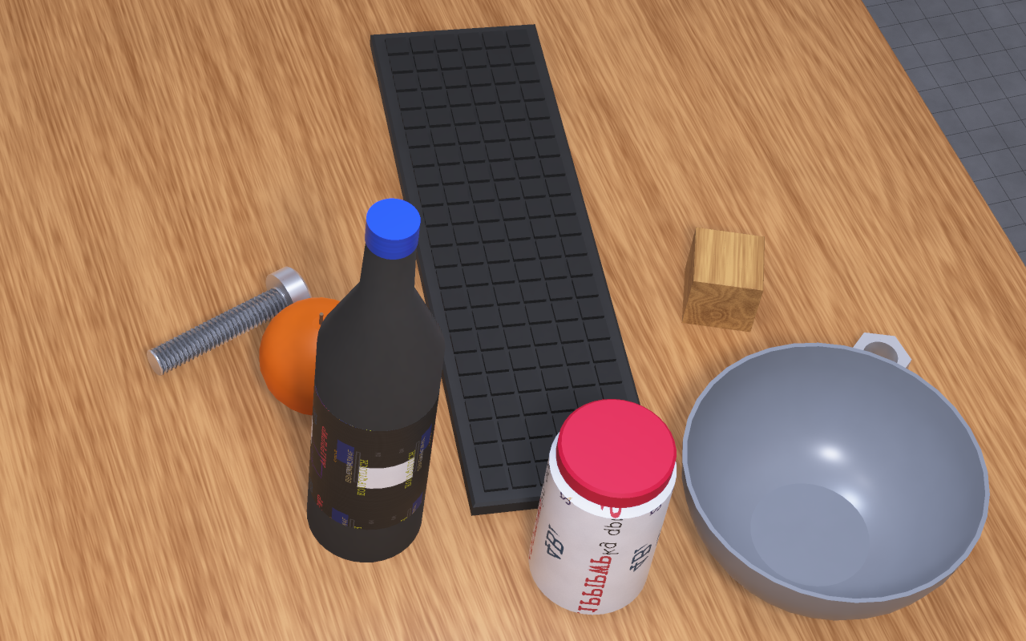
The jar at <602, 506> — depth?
1.3 m
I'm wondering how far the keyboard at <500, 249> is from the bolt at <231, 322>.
0.2 m
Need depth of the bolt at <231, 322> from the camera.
1.5 m
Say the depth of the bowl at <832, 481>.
1.5 m
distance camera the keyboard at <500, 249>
1.6 m
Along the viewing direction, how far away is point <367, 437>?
1.3 m
